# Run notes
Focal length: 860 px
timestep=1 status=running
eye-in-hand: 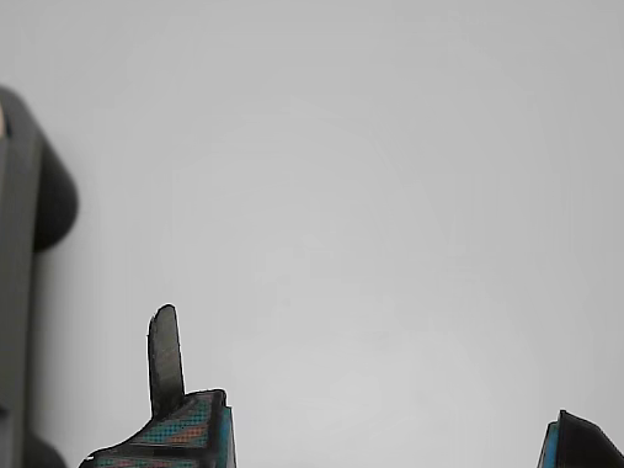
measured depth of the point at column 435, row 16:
36.1 cm.
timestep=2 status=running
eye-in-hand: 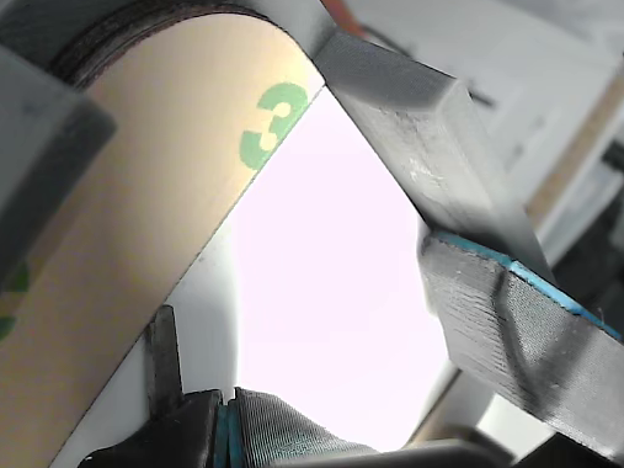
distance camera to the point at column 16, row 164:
6.6 cm.
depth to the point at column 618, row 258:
203.5 cm.
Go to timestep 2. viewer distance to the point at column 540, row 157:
162.6 cm.
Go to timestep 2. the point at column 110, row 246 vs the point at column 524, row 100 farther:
The point at column 524, row 100.
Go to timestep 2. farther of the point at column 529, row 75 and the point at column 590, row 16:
The point at column 590, row 16.
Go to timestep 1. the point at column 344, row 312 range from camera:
30.9 cm.
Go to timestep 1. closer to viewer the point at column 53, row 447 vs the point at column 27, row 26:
The point at column 53, row 447.
